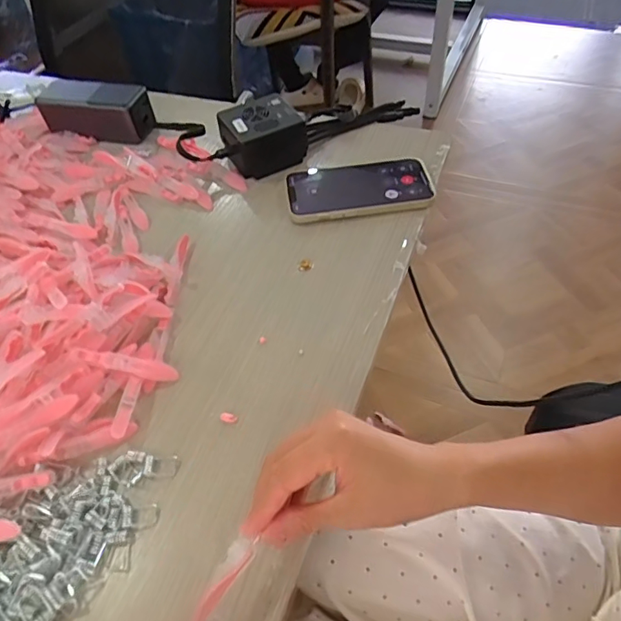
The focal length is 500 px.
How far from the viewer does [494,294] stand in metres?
1.395

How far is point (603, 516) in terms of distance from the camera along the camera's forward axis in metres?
0.339

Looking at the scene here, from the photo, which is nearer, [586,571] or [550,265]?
[586,571]

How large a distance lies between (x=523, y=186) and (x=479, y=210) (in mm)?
225

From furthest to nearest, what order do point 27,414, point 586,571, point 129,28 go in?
point 129,28
point 586,571
point 27,414

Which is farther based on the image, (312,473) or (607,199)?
(607,199)

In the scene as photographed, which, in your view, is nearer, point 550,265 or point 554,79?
point 550,265

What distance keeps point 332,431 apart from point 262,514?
6.0 centimetres

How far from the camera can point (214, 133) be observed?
0.573 metres

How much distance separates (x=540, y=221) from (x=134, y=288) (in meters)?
1.445

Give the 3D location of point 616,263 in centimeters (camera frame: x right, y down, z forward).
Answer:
(88.5, -13.7, 144.8)

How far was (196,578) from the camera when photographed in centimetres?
30.6

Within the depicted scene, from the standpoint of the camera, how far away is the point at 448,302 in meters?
1.385

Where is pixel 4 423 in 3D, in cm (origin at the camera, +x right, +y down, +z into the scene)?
(-21.2, 7.8, 34.2)

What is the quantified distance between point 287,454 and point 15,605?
0.181 m

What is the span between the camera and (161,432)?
364mm

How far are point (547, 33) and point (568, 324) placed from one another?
1729 mm

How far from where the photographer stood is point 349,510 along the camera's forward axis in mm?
278

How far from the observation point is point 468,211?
5.165 feet

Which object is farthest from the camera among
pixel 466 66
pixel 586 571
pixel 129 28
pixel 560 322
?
pixel 466 66

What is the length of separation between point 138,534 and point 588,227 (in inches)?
62.80

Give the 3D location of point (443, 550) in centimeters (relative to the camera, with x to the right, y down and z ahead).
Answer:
(9.5, 17.3, 35.6)

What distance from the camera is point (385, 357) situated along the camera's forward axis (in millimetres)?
1264
